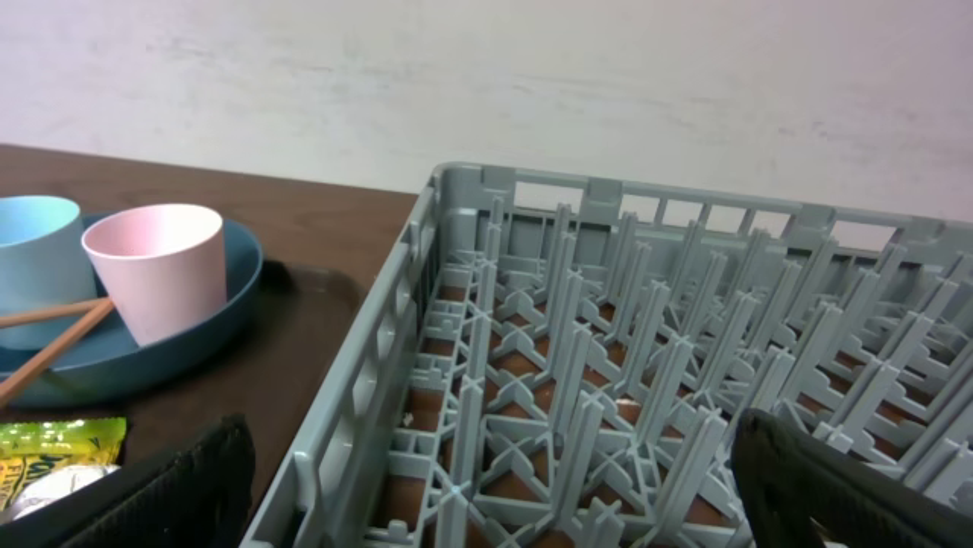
Which lateral direction in the image, right or left, should the yellow-green snack wrapper at (41, 446) be shifted to align with the gripper? Right
Centring the light-blue cup at (46, 267) horizontally in the frame: does it need to travel right or left? Right
Measured from the light-blue cup at (46, 267), is the yellow-green snack wrapper at (41, 446) up or down in the camera frame? Down
